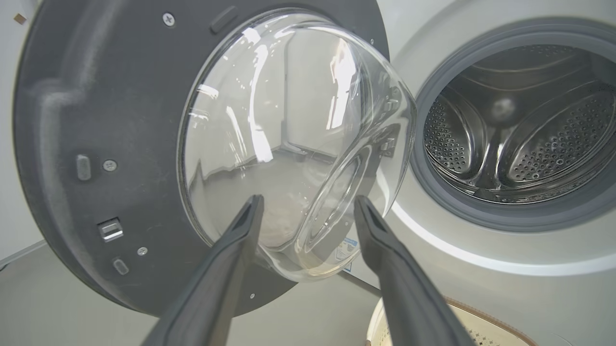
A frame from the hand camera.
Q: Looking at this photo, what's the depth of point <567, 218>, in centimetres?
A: 35.6 cm
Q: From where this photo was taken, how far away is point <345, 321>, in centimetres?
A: 55.7 cm
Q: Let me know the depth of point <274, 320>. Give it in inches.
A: 21.9 in
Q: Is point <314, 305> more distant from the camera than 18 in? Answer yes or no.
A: yes
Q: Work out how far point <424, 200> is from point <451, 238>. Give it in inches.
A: 3.6 in
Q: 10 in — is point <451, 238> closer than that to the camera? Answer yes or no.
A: no
